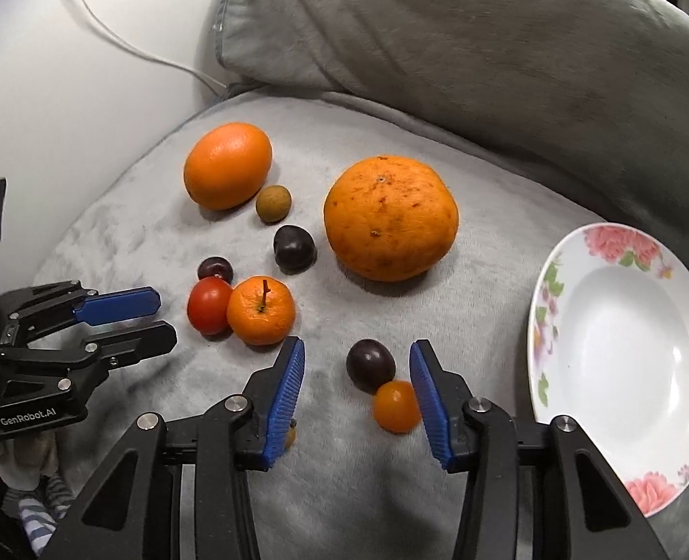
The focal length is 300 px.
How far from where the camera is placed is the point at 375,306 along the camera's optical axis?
16.7 cm

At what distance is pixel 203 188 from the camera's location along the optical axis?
196mm

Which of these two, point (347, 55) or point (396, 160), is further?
point (347, 55)

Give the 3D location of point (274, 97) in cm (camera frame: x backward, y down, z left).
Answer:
(-32.8, -23.0, 9.0)

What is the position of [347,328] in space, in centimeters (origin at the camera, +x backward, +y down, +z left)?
(-16.2, 2.6, -0.1)

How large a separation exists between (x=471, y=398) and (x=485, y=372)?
2.80 inches

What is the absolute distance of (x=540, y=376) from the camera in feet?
0.350

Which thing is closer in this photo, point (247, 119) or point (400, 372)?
point (400, 372)

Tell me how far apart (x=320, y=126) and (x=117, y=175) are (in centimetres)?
28.1

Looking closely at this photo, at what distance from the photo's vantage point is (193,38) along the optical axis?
0.886 feet

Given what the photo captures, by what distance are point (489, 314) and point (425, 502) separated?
0.105 metres

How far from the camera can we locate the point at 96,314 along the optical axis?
5.45 inches

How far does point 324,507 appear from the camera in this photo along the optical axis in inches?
4.36

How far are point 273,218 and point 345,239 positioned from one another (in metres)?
0.079

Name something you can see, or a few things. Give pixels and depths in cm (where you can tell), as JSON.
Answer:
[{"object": "flowered white plate", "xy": [622, 353]}, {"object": "dark plum", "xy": [370, 365], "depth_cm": 13.2}, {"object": "rolled grey blanket", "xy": [500, 58], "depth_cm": 14.6}, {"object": "small orange fruit", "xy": [396, 407], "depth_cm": 11.7}]

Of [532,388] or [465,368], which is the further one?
[465,368]

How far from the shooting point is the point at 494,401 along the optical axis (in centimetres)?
12.9

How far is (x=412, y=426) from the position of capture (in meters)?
0.119
